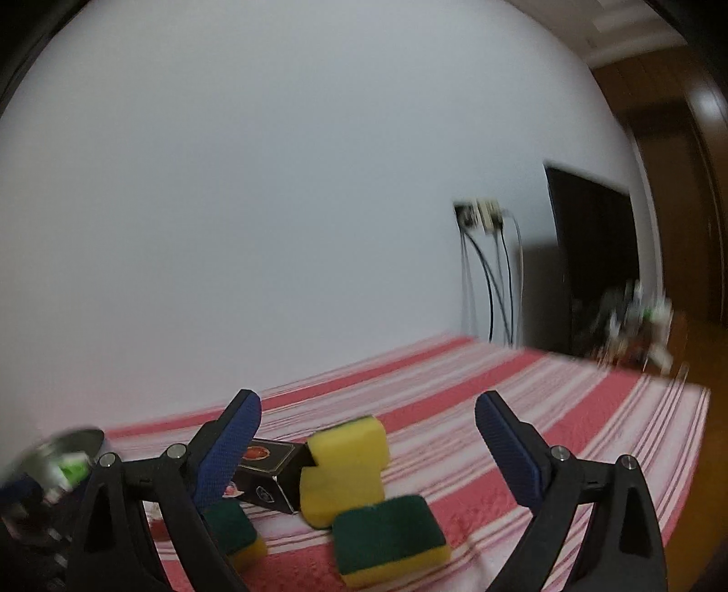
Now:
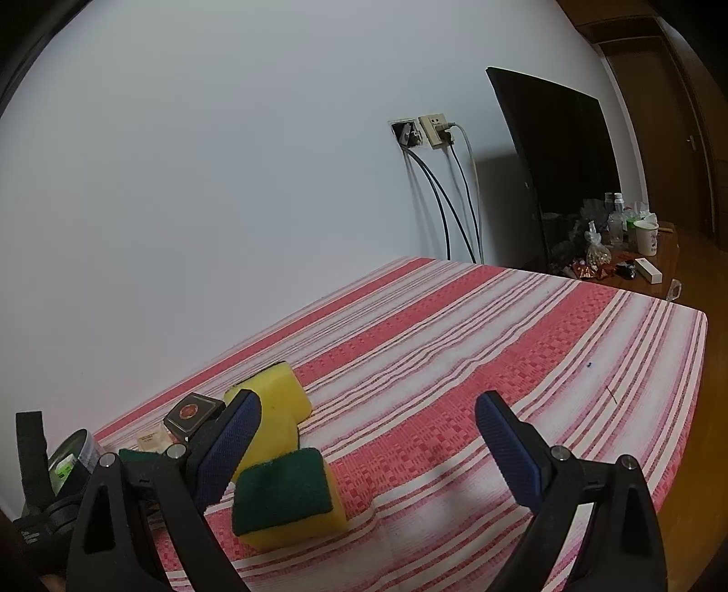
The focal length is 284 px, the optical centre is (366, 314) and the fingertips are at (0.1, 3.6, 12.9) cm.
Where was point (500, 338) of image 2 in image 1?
[551, 413]
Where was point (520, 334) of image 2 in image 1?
[566, 410]
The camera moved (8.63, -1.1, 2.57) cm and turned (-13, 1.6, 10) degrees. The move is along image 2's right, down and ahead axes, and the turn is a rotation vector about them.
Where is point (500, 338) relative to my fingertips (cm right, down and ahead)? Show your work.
In image 1: (551, 413)
Lens distortion: too large to triangulate
Depth ≈ 26.1 cm
Right of the camera ≈ 13.4 cm
Down from the camera ≈ 2.4 cm
From the fingertips = (right, down, depth) - fingertips = (13.4, 2.4, 26.1) - (0.1, 3.6, 12.9) = (13.3, -1.2, 13.2) cm
Between the fingers? no
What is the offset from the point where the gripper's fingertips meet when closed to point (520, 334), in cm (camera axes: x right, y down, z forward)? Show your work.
In image 1: (566, 410)
Lens distortion: too large to triangulate
Depth ≈ 25.3 cm
Right of the camera ≈ 15.3 cm
Down from the camera ≈ 2.0 cm
From the fingertips = (right, down, depth) - fingertips = (15.3, 2.0, 25.3) - (0.1, 3.6, 12.9) = (15.2, -1.6, 12.4) cm
Between the fingers? no
